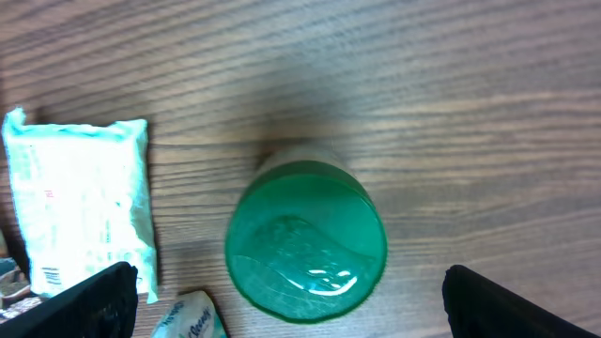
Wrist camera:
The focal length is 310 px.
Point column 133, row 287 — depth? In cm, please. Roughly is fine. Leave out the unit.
9
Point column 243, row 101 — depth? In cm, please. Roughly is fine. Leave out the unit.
19
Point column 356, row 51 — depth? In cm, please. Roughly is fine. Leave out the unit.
18
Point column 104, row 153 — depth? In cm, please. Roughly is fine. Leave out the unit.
17
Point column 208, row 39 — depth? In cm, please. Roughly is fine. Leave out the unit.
18
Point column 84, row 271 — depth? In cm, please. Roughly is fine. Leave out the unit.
19
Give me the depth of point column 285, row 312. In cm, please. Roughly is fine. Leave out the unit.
12
